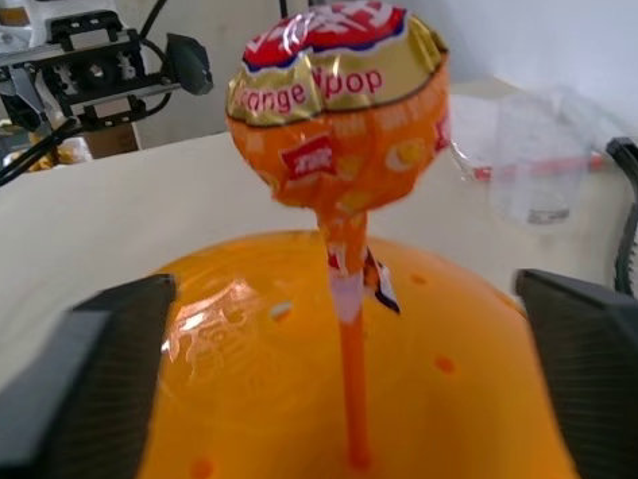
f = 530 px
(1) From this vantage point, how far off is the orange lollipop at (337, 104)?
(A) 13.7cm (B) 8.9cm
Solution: B
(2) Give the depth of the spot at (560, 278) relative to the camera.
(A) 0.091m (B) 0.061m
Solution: A
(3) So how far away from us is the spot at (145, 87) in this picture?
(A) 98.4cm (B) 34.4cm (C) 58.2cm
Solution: B
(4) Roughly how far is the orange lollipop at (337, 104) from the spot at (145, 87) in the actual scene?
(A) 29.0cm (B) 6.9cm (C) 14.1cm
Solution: A
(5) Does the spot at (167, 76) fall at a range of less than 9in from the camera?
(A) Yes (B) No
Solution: B
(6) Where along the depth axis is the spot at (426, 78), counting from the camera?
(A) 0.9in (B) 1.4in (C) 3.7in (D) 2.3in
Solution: C
